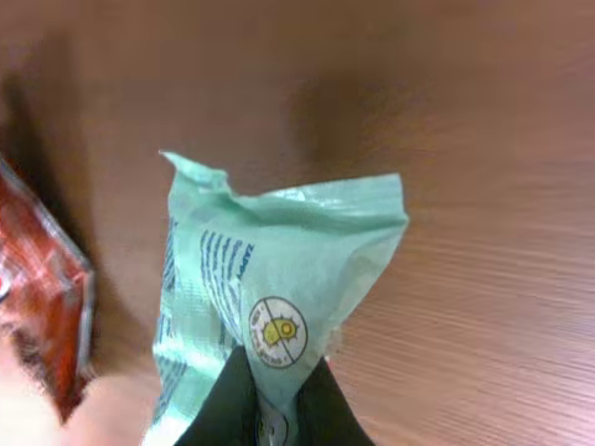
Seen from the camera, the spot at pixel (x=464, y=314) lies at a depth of 5.0 inches.
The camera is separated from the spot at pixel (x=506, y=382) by 5.0 inches.
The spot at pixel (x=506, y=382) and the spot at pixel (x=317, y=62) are 4.6 inches apart.
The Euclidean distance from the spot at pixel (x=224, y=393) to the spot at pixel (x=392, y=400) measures 3.9 inches.
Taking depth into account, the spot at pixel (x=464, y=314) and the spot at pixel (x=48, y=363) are 8.1 inches apart.
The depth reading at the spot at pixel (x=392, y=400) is 5.8 inches.
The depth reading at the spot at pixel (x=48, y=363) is 8.1 inches.
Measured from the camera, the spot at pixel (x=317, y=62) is 5.0 inches away.
